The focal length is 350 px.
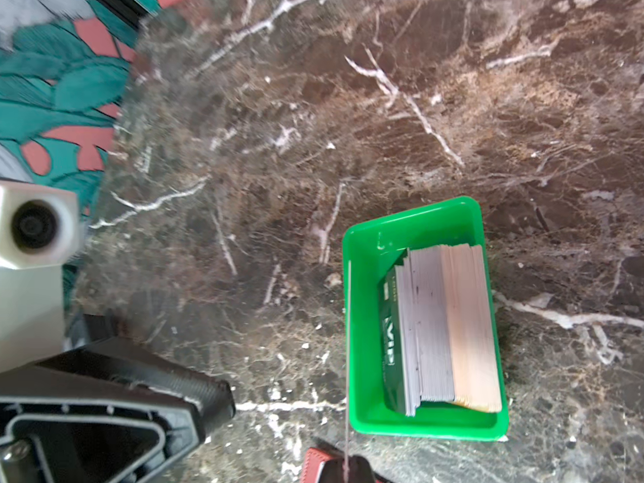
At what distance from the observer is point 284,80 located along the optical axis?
1.322 ft

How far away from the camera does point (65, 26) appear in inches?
24.05

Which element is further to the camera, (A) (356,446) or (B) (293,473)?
(B) (293,473)

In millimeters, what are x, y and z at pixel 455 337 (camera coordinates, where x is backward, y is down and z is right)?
(-187, 51, 76)

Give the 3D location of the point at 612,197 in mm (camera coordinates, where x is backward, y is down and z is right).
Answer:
(-200, -24, 175)

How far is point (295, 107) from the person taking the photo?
0.38 m

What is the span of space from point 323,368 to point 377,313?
0.226 ft

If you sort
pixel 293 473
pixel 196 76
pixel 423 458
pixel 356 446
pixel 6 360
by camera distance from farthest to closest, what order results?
pixel 196 76 > pixel 293 473 > pixel 356 446 > pixel 423 458 > pixel 6 360

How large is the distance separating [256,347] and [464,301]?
21.1 centimetres

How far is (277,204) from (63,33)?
1.695ft

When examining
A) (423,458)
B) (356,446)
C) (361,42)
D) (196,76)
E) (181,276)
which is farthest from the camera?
(196,76)

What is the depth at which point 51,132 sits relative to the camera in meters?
0.60

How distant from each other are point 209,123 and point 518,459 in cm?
46.2

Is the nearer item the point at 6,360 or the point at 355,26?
the point at 6,360

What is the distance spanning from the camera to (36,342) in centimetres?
16.9

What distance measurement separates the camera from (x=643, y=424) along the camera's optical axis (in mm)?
163

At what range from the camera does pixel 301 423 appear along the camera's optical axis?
0.916ft

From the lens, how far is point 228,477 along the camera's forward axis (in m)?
0.31

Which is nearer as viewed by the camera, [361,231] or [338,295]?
[361,231]

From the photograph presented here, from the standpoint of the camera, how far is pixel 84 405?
12.7cm

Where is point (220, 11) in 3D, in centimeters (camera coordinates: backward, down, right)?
(-51.6, -29.2, -13.6)

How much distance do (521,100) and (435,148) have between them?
2.53 inches

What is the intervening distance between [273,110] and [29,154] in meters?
0.43
